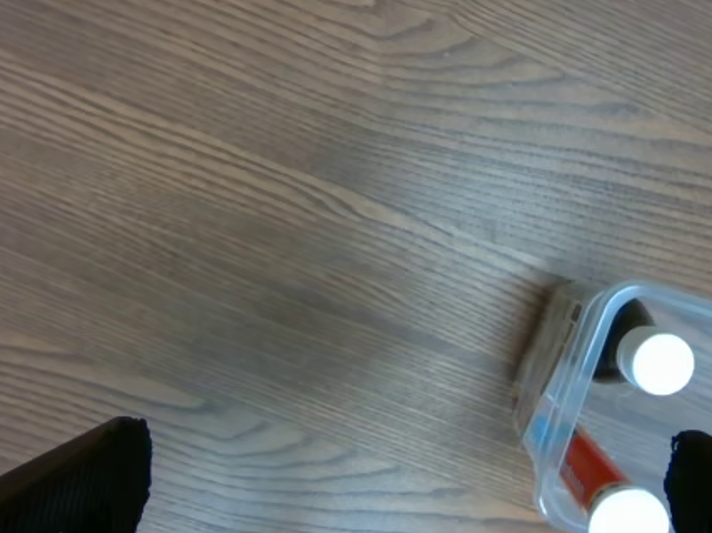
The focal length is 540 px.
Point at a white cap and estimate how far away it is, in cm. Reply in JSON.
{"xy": [656, 355], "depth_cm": 24.9}
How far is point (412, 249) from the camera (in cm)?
35.4
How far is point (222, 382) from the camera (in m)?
0.352
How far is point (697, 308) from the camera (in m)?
0.370
